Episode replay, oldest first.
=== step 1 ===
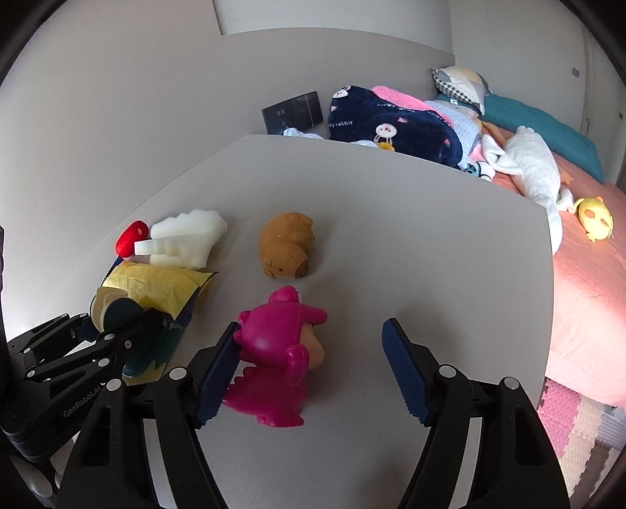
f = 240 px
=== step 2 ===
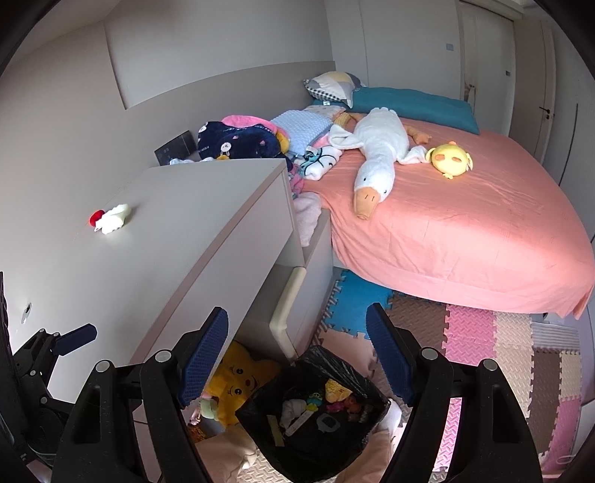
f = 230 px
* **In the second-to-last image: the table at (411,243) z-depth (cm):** 16.5
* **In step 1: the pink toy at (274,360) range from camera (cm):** 9.4
